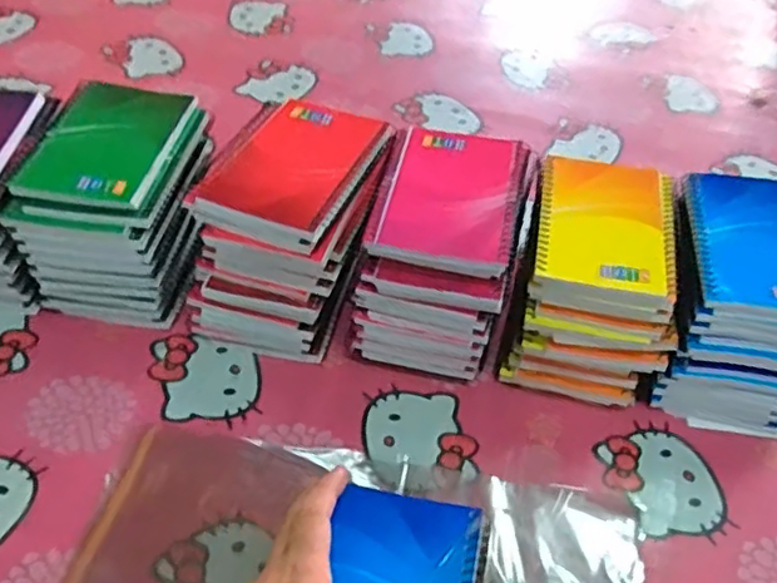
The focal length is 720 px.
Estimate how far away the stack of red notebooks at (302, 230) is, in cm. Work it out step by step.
Endpoints: (310, 102), (234, 343)
Real span ≈ 18.3 cm
Apparent span = √((310 - 234)² + (343 - 102)²) = 253 px
Depth = focal length × real span / apparent span = 720 × 18.3 / 253 = 52.1 cm
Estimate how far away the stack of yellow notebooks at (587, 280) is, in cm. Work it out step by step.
Endpoints: (587, 160), (587, 402)
Real span ≈ 17.2 cm
Apparent span = 402 - 160 = 242 px
Depth = focal length × real span / apparent span = 720 × 17.2 / 242 = 51.2 cm
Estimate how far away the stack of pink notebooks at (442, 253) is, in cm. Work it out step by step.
Endpoints: (466, 134), (414, 371)
Real span ≈ 17.2 cm
Apparent span = √((466 - 414)² + (371 - 134)²) = 243 px
Depth = focal length × real span / apparent span = 720 × 17.2 / 243 = 51.0 cm
